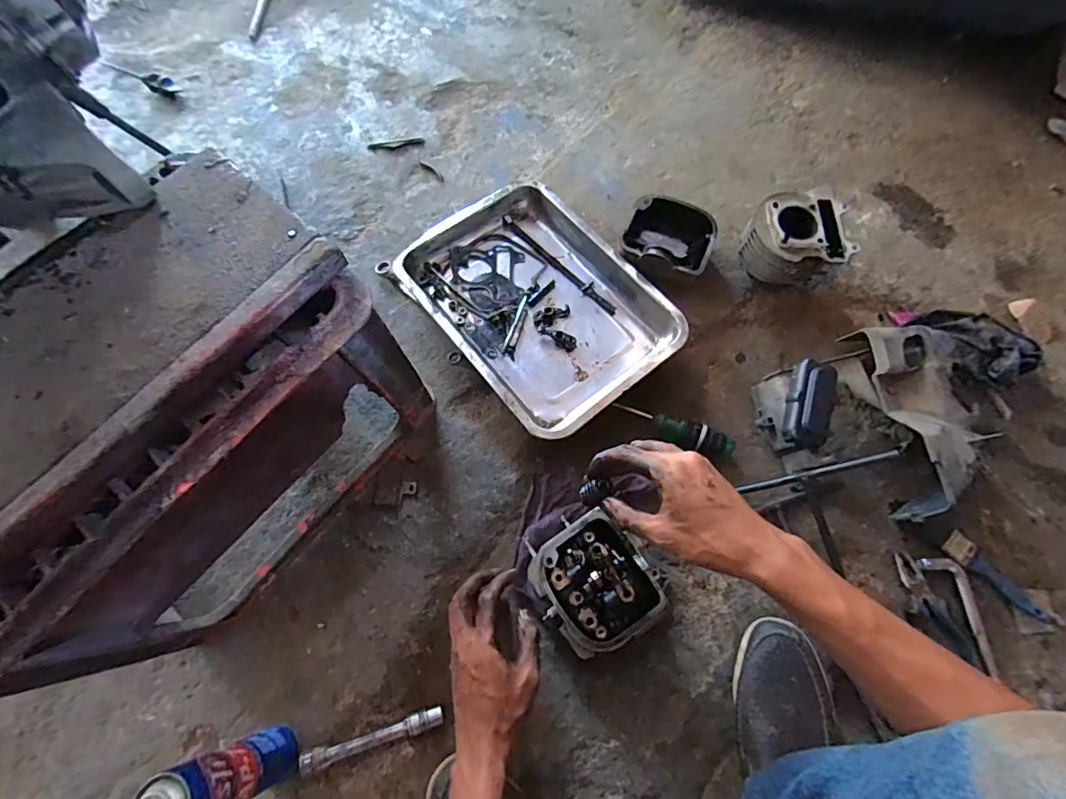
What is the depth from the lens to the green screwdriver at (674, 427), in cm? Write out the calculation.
Edge pixels: (614, 406), (735, 448)
Actual size across the line of sight ≈ 16.8 cm
Apparent size = √((735 - 614)² + (448 - 406)²) = 128 px
Focal length ≈ 480 px
Depth = focal length · actual size / apparent size = 480 · 16.8 / 128 = 63.0 cm
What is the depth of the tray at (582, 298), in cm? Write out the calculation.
Edge pixels: (447, 216), (620, 396)
Actual size across the line of sight ≈ 34.8 cm
Apparent size = √((620 - 447)² + (396 - 216)²) = 250 px
Depth = focal length · actual size / apparent size = 480 · 34.8 / 250 = 66.8 cm
